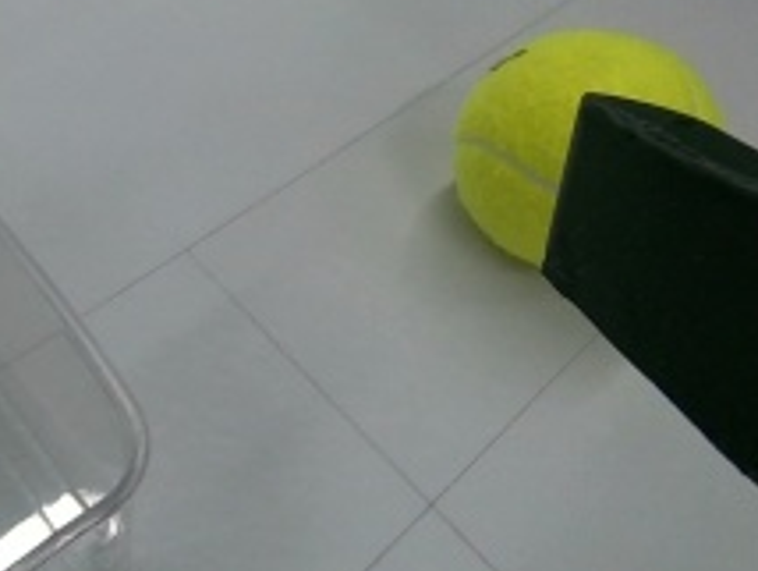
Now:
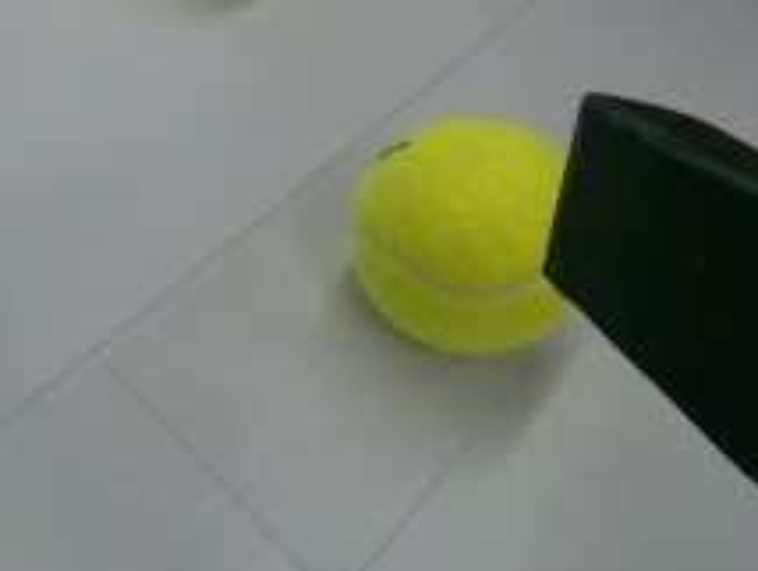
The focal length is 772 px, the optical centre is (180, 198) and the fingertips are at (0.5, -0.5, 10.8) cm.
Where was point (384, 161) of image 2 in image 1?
[497, 70]
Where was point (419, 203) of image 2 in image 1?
[538, 105]
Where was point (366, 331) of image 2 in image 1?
[463, 250]
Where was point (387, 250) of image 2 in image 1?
[500, 153]
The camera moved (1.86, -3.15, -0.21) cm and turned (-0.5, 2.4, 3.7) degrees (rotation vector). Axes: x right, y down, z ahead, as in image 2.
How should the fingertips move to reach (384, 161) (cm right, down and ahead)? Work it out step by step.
Same point in image 1: (497, 70)
Lens distortion: small
Without the rotation = (497, 70) rotated by (0.5, -2.4, -3.7) degrees = (451, 46)
Shift in y = 46 - 161 = -115 px
Pixels from centre = 46 - 198 = -152 px
Depth = (focal length * move down - pixels from centre * move ahead) / shift = (772 * (-3.15) - (-152) * (-0.21)) / (-115) = (-2431.8 - 31.92) / (-115) = -2463.72 / (-115) = 21.4 cm
Right of the camera = (x - centre x) * depth / focal length = (384 - 180) * 21.4 / 772 = 5.7 cm
Down from the camera = (y - centre y) * depth / focal length = (161 - 198) * 21.4 / 772 = -1.0 cm
Offset = (right, down, depth) - fingertips = (5.7, -1.0, 21.4) - (0.5, -0.5, 10.8) = (5.2, -0.5, 10.6) cm
Between the fingers? no
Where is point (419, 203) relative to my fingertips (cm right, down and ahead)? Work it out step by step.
Same point in image 1: (538, 105)
Lens distortion: small
Without the rotation = (538, 105) rotated by (0.5, -2.4, -3.7) degrees = (493, 78)
Shift in y = 78 - 203 = -125 px
Pixels from centre = 78 - 198 = -120 px
Depth = (focal length * move down - pixels from centre * move ahead) / shift = (772 * (-3.15) - (-120) * (-0.21)) / (-125) = (-2431.8 - 25.2) / (-125) = -2457 / (-125) = 19.7 cm
Right of the camera = (x - centre x) * depth / focal length = (419 - 180) * 19.7 / 772 = 6.1 cm
Down from the camera = (y - centre y) * depth / focal length = (203 - 198) * 19.7 / 772 = 0.1 cm
Offset = (right, down, depth) - fingertips = (6.1, 0.1, 19.7) - (0.5, -0.5, 10.8) = (5.6, 0.6, 8.9) cm
Between the fingers? no
